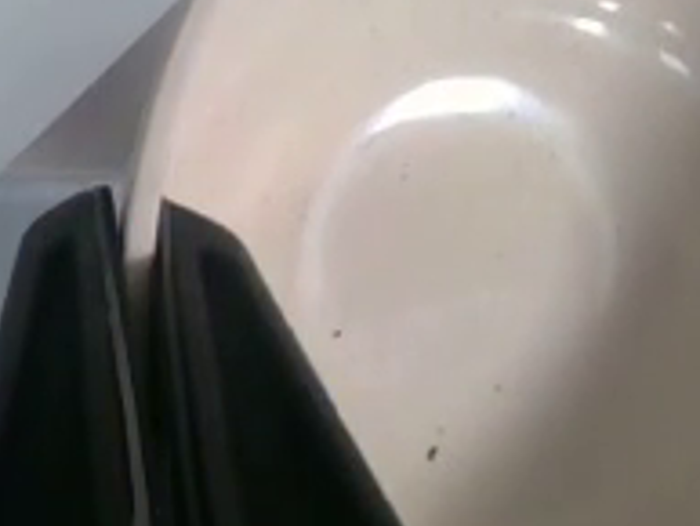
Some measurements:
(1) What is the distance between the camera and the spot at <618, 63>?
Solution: Approximately 18.5 cm.
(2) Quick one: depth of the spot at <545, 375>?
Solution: Depth: 19.2 cm.
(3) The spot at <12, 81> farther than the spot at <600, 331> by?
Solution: Around 27.3 cm deeper.
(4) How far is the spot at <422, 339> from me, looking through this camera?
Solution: The depth is 18.4 cm.
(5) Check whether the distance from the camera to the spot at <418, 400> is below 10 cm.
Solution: No
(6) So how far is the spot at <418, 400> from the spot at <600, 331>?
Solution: 3.0 cm
